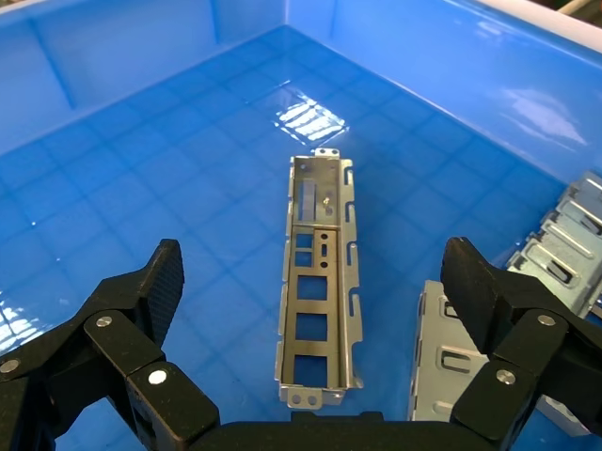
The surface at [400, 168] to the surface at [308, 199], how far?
~2.7 inches
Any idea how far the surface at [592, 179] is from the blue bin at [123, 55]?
~11.8 inches
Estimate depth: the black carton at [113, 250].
There isn't a black carton in this view.
